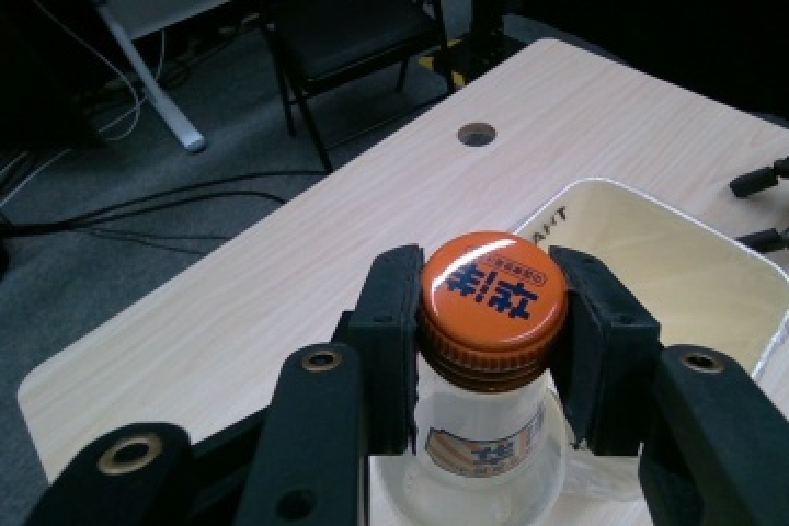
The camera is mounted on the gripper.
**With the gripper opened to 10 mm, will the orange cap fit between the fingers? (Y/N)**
N

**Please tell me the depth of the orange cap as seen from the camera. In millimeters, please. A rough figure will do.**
~91 mm

